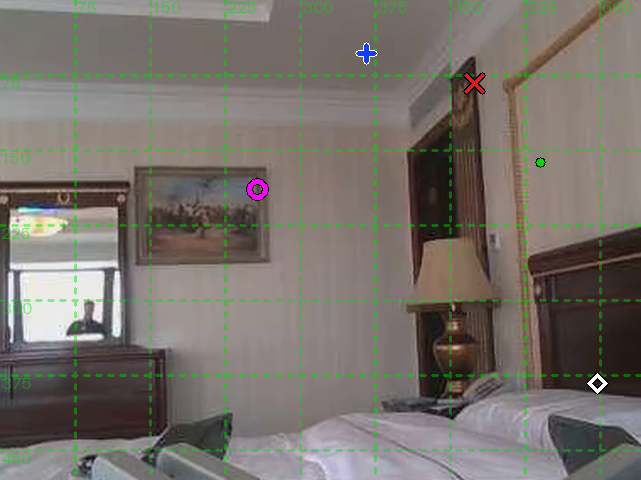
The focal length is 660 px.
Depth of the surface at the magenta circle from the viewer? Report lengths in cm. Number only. 413
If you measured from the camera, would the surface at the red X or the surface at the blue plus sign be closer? surface at the red X
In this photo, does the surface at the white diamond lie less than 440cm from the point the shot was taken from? yes
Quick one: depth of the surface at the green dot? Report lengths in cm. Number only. 259
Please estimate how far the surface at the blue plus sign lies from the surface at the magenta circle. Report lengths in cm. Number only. 105
